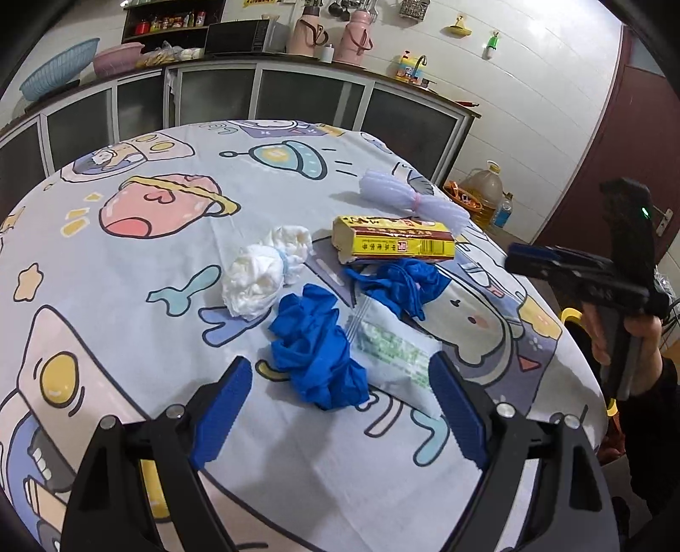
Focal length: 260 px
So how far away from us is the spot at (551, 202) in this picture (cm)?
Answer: 152.8
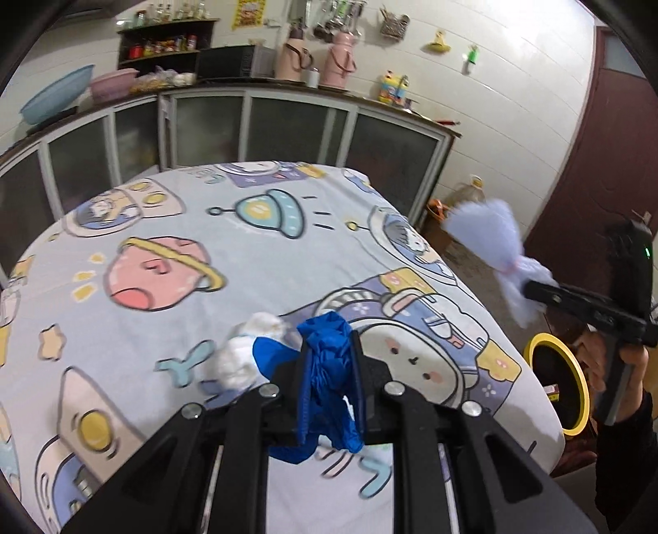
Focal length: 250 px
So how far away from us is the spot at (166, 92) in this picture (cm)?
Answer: 100.4
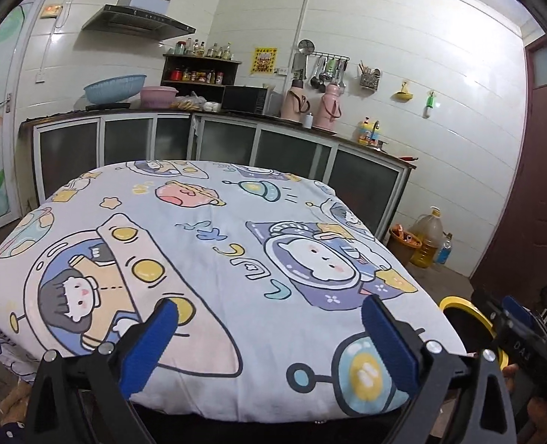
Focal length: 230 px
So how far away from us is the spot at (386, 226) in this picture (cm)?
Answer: 139.7
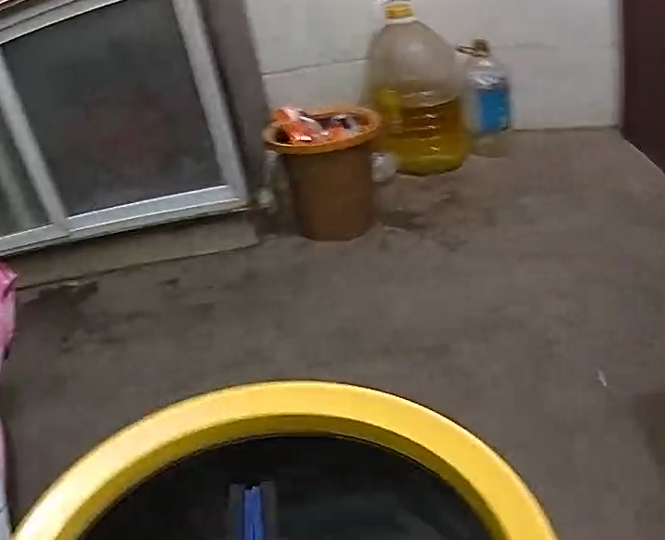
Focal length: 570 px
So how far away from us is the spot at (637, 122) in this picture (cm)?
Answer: 161.4
